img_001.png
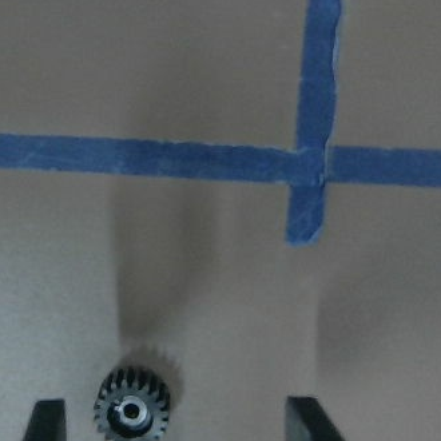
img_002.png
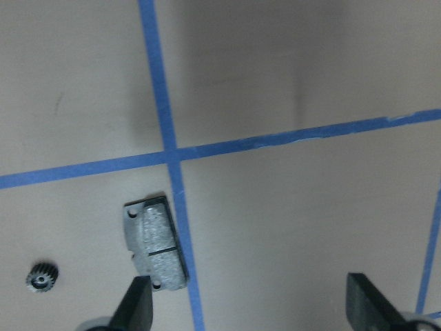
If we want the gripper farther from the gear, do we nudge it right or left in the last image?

right

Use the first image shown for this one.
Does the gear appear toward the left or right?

left

